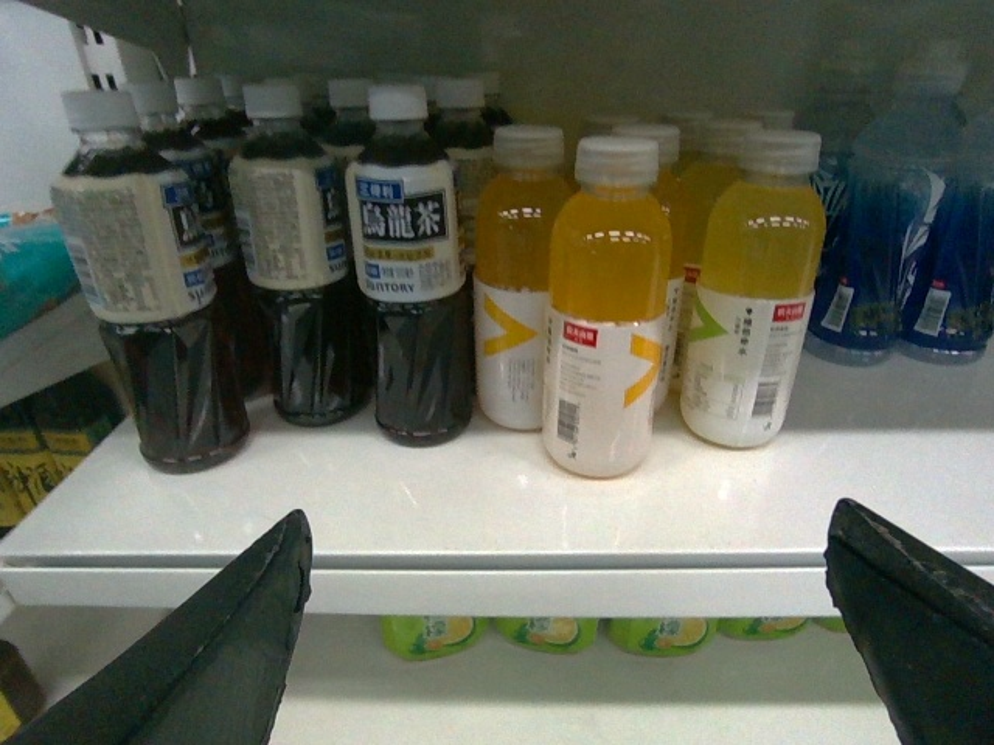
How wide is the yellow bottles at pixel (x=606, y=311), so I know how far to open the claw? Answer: 60mm.
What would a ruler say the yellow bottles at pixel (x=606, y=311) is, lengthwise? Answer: 186mm.
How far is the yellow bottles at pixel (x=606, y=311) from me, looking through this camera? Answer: 314mm.
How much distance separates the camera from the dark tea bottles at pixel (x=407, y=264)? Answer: 336mm.
